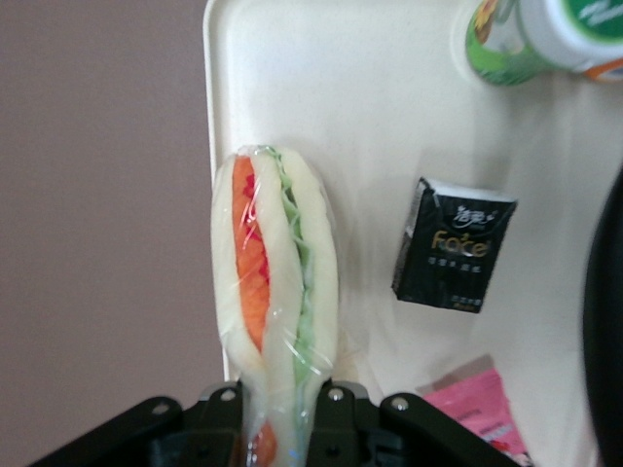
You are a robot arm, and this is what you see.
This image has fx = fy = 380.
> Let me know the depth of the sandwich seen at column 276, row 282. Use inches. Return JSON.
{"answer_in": 5}
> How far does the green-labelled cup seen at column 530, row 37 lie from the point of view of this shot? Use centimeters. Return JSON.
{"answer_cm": 15}
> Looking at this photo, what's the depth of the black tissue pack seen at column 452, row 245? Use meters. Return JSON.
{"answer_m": 0.21}
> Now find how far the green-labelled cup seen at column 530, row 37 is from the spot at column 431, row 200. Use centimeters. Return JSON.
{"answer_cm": 9}
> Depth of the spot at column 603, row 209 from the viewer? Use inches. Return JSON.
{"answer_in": 9}
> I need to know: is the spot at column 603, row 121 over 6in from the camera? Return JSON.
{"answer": true}
